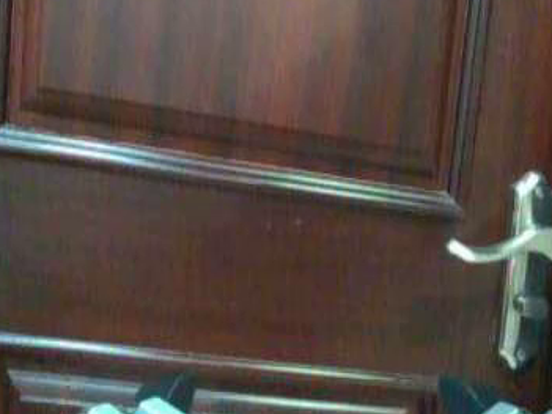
The depth of the spot at [324, 276] is 50.7 cm.
The depth of the spot at [88, 99] is 48.2 cm.
The depth of the spot at [222, 235] is 49.7 cm.
The depth of the spot at [195, 354] is 50.5 cm.
